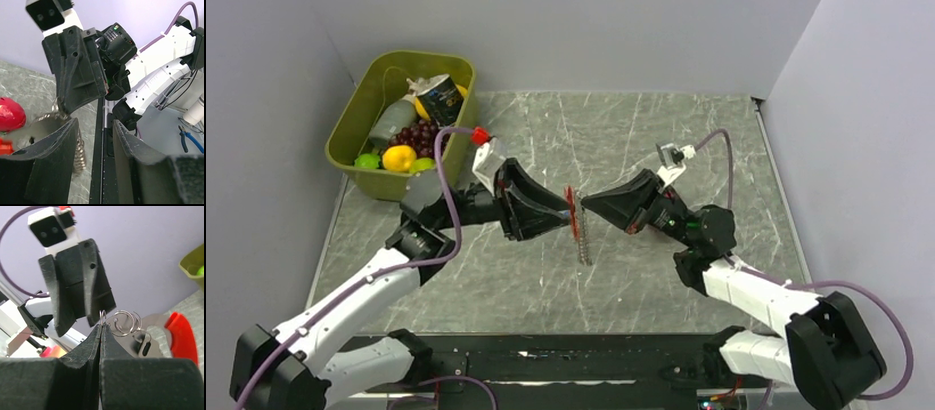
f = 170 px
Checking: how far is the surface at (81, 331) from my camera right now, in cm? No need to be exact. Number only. 86
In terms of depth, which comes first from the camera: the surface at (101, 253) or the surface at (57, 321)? surface at (57, 321)
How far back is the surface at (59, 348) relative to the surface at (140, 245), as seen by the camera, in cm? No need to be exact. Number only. 36
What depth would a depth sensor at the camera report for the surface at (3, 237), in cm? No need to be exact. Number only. 69
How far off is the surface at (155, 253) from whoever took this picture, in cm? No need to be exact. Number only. 70
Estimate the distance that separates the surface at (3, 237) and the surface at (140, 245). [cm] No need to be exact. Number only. 57
